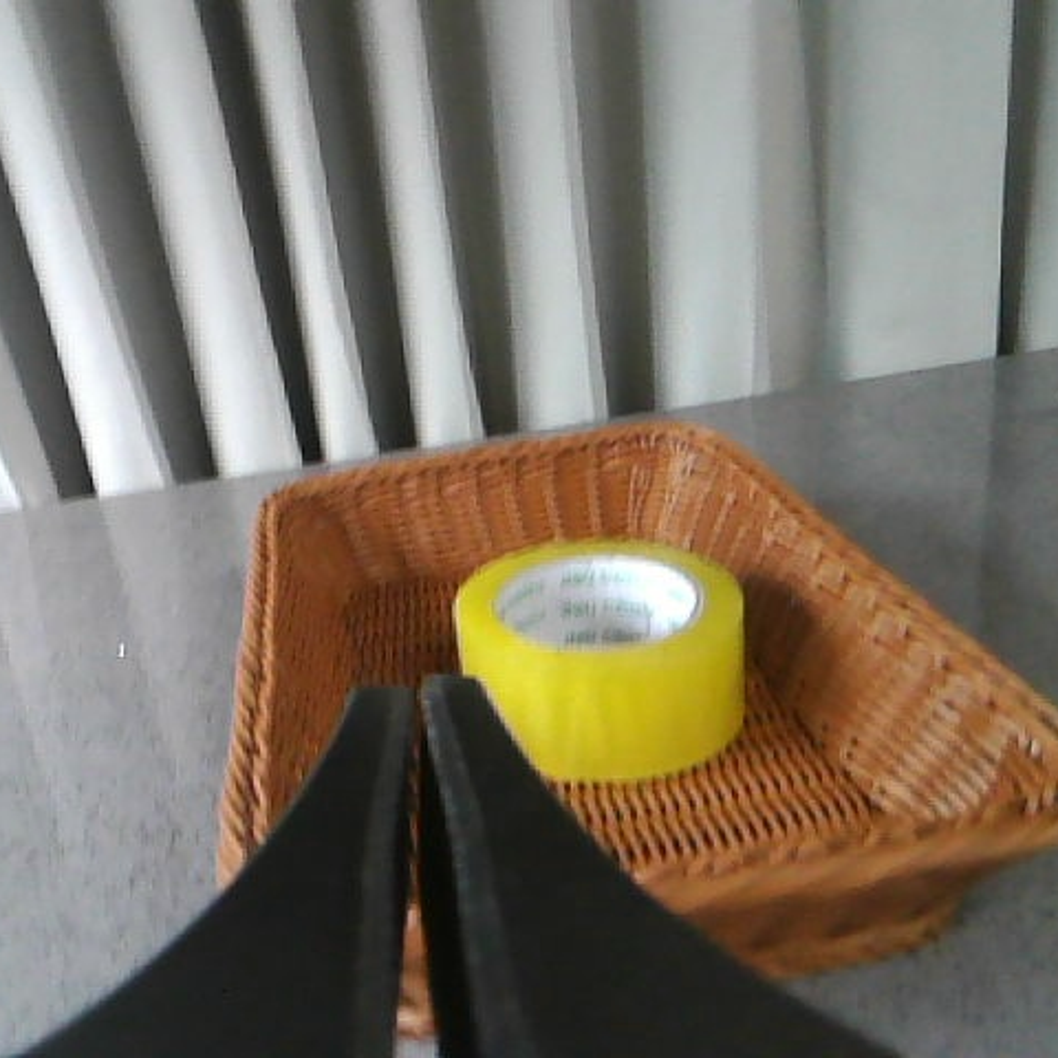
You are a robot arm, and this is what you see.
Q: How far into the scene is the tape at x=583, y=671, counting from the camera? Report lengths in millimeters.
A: 380
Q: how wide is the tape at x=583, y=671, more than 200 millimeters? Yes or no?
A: no
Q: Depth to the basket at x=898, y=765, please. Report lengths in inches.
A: 14.4
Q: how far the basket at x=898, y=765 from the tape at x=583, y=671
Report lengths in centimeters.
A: 10.9
